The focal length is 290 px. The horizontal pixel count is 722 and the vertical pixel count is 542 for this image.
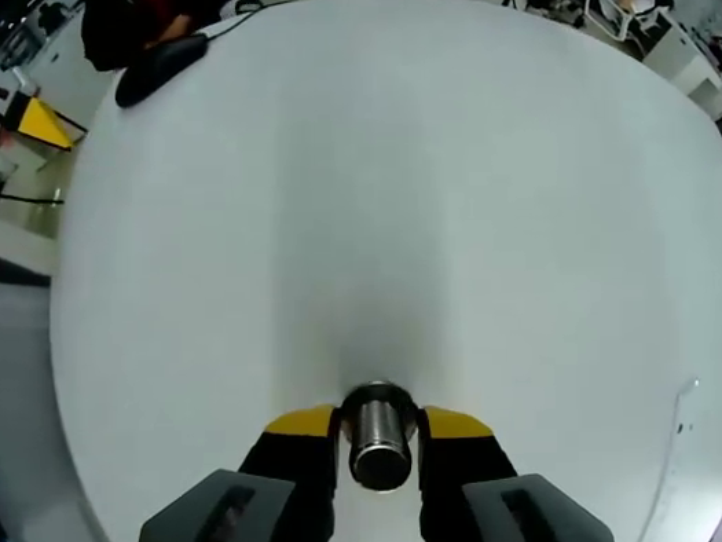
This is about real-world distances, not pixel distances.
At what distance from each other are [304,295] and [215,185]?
9.2 cm

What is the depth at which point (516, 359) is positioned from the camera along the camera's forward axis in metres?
0.14

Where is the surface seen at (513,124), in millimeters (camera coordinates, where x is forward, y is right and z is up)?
(165, 105, 103)

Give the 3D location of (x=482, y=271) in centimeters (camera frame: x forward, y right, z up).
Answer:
(14.5, 6.4, 0.0)

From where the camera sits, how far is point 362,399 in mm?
126

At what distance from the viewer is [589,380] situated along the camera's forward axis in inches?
5.09

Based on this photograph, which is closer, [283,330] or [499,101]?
[283,330]

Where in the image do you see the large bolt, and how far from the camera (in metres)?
[380,451], 0.072 metres

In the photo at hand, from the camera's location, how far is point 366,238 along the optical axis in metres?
0.15

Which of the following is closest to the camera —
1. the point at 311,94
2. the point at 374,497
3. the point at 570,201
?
the point at 374,497

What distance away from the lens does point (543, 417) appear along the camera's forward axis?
12.7cm

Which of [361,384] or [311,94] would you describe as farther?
[311,94]

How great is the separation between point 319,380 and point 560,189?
18.7 centimetres

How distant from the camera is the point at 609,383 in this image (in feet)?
0.42

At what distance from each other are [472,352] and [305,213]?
4.49 inches

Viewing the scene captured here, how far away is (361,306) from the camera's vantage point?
0.14 m

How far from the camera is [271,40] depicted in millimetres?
191

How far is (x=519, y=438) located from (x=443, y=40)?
0.30 meters
